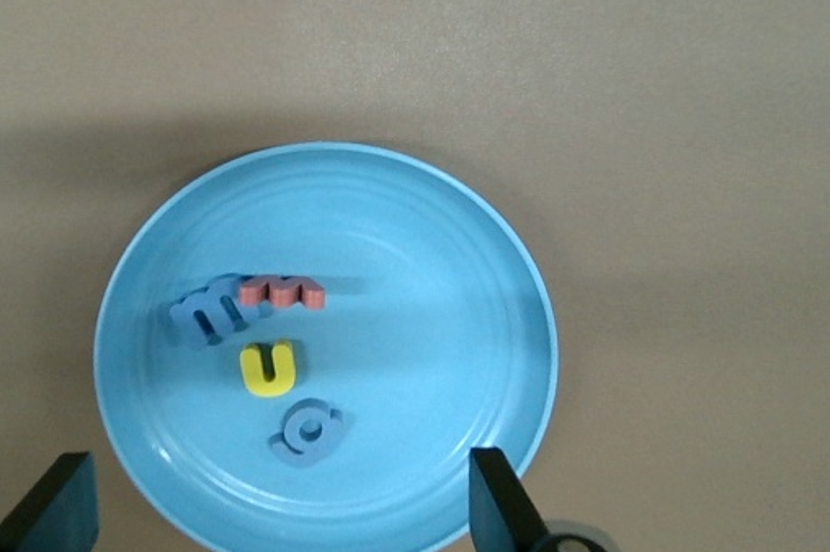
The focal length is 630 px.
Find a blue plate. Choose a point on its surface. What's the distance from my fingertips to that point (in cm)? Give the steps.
Where the fingertips would meet: at (283, 458), depth ≈ 16.4 cm
Blue plate: at (428, 348), depth ≈ 28.6 cm
Forward = object depth - fingertip depth = 28.6 - 16.4 = 12.2 cm
Right of the fingertips ≈ 5.8 cm
Down from the fingertips ≈ -0.5 cm
Distance = sqrt(forward^2 + right^2 + down^2) = sqrt(12.2^2 + 5.8^2 + (-0.5)^2) = 13.5 cm
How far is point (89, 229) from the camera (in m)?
0.28
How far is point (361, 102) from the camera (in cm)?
27.2
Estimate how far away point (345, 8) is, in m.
0.27
